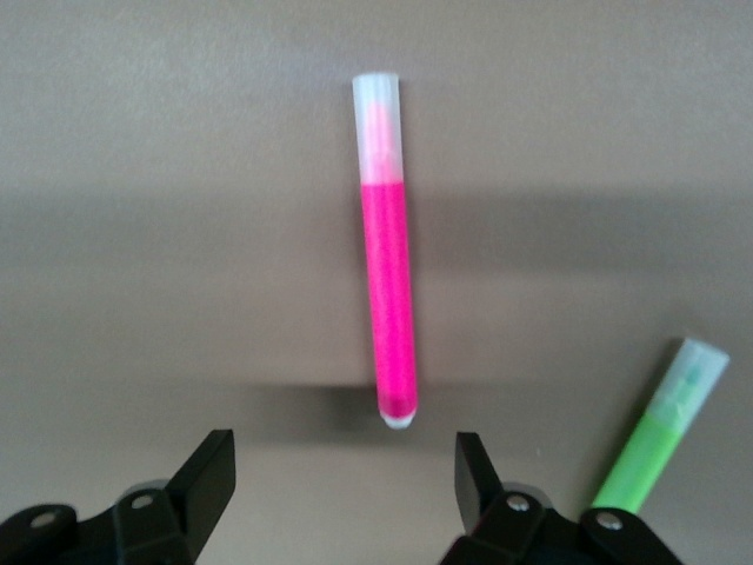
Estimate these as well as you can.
Input: how to center the jaws on the green pen at (699, 364)? left or right, up or down, how much
Answer in inches. Answer in JSON. Count left and down as positive.
Output: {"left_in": -5.3, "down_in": -1.1}
Input: Alignment to the pink pen at (374, 91), two components please: lateral and vertical. Answer in inches. Answer in JSON. Count left and down as positive.
Output: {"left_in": -0.4, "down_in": -4.9}
Input: How far past the fingertips, in the pointing direction, is the green pen at (699, 364), in inches? Answer in JSON.
Output: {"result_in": 0.5}
Input: Camera distance of the pink pen at (374, 91), in inches? Answer in JSON.
Output: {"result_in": 5.9}
